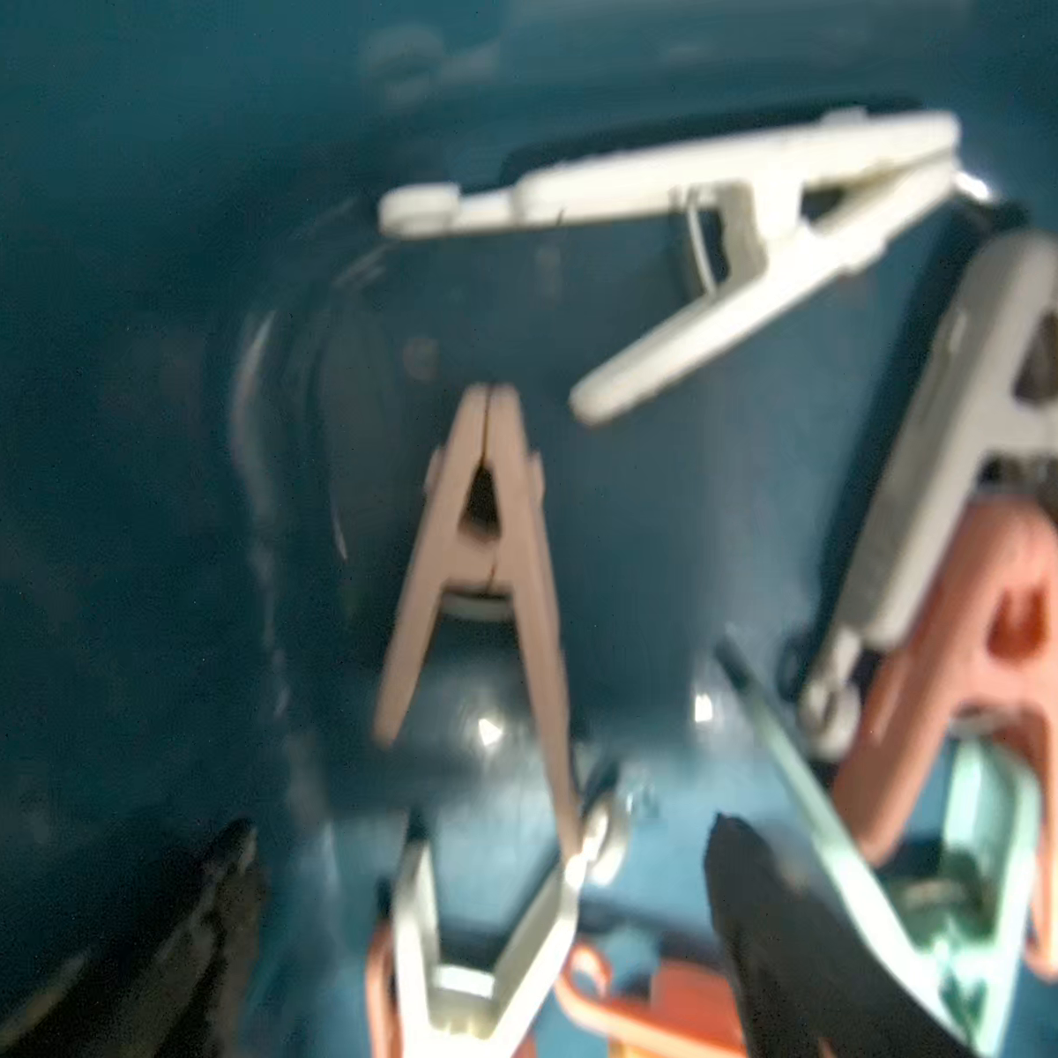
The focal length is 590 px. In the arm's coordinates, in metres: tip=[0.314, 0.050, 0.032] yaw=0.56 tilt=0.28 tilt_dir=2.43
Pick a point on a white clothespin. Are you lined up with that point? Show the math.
White clothespin: pixel (463, 1011)
Going straight down, the gripper lands at: (482, 776)
Offset right in the image: about -0.003 m
Offset up in the image: about -0.049 m
Image right, in the arm's axes = (cos(yaw), sin(yaw)) = (cos(0.56), sin(0.56)) = (0.847, 0.531)
Image up, in the arm's axes = (-sin(yaw), cos(yaw)) = (-0.531, 0.847)
Move = offset right * image right + offset up * image up = -0.003 * (0.847, 0.531) + (-0.049) * (-0.531, 0.847) = (0.023, -0.043) m
New position = tip + move = (0.314, 0.050) + (0.023, -0.043) = (0.337, 0.007) m
Length of the move = sqrt(0.023^2 + (-0.043)^2) = 0.049 m
Lined up (within 0.02 m)? 0.049 >= 0.02, so no
